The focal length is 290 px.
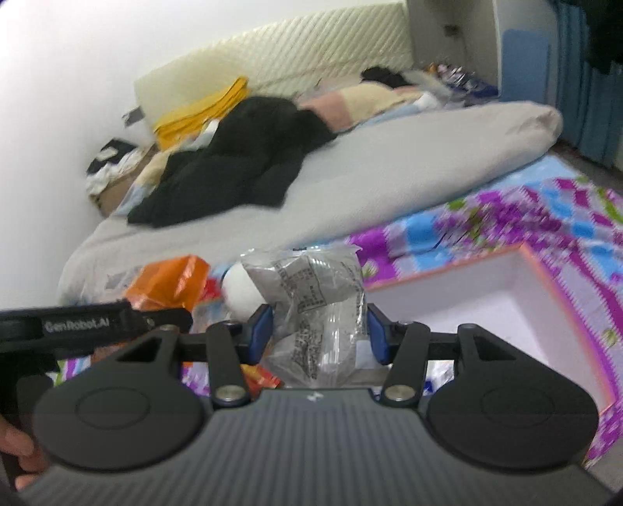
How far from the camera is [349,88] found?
3.559 ft

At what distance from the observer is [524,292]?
386 mm

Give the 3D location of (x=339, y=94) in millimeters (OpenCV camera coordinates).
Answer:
(95, -592, 1072)

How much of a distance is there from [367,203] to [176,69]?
5.218 feet

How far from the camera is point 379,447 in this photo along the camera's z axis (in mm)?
40

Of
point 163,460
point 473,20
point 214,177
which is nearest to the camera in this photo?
point 163,460

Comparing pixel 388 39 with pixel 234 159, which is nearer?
pixel 234 159

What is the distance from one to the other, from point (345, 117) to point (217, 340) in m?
1.102

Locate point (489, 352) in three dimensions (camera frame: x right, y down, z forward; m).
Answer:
(0.052, 0.034, 0.071)

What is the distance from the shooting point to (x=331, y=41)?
1.479 metres

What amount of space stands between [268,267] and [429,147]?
0.738 m

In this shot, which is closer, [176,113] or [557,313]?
[557,313]

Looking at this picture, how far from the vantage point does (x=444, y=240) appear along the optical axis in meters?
0.563

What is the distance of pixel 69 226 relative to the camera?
1.180m

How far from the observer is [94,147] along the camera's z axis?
1505 mm

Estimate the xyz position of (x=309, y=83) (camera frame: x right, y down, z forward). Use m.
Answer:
(-0.039, -0.975, 1.621)

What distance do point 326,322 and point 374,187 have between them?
1.879 feet

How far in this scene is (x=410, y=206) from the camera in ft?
2.016

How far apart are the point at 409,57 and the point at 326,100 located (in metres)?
1.055

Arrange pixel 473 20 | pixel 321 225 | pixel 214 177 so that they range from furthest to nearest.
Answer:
pixel 473 20 → pixel 214 177 → pixel 321 225

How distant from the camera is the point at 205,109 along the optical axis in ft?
4.820

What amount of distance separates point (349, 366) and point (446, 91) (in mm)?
1318
